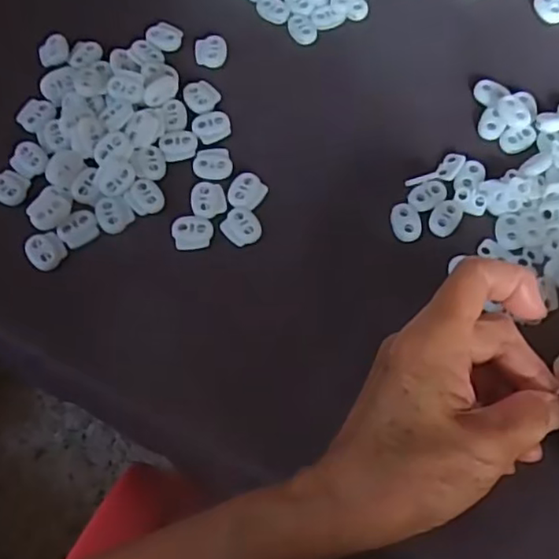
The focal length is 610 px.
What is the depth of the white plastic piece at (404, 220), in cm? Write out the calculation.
Opposite edges: (406, 203), (406, 242)
Actual size ≈ 2.2 cm
Apparent size = 242 - 203 = 39 px
Depth = focal length · actual size / apparent size = 610 · 2.2 / 39 = 34.4 cm
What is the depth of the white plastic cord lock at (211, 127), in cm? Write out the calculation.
Opposite edges: (191, 127), (231, 127)
Actual size ≈ 2.4 cm
Apparent size = 231 - 191 = 40 px
Depth = focal length · actual size / apparent size = 610 · 2.4 / 40 = 36.6 cm
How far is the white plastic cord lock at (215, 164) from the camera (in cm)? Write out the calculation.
Opposite edges: (192, 165), (233, 165)
Actual size ≈ 2.3 cm
Apparent size = 233 - 192 = 41 px
Depth = focal length · actual size / apparent size = 610 · 2.3 / 41 = 34.2 cm
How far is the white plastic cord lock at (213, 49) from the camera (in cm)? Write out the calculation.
Opposite edges: (211, 35), (211, 69)
Actual size ≈ 2.1 cm
Apparent size = 69 - 35 = 34 px
Depth = focal length · actual size / apparent size = 610 · 2.1 / 34 = 37.7 cm
